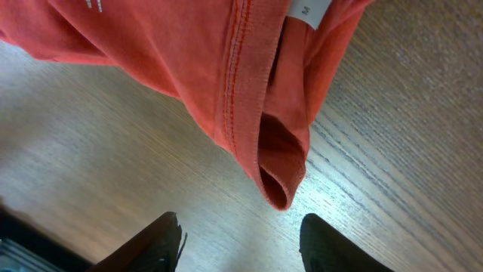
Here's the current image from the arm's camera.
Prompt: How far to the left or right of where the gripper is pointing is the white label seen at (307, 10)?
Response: 2.6 centimeters to the right

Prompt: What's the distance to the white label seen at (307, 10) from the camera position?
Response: 9.2 centimeters

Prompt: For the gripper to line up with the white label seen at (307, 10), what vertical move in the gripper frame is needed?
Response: 7.6 centimeters up

